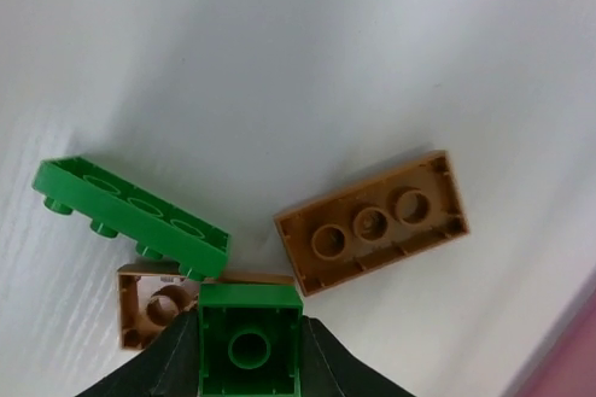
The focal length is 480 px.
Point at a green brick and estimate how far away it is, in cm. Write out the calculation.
Location: (71, 184)
Endpoints: (39, 170), (226, 263)
Size in the image = √((226 − 39)² + (263 − 170)²) = 209 px
True size ≈ 6.3 cm
Depth = focal length × true size / size in the image = 480 × 6.3 / 209 = 14.5 cm
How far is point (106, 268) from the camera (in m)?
0.182
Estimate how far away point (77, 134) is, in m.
0.169
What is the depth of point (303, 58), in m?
0.165
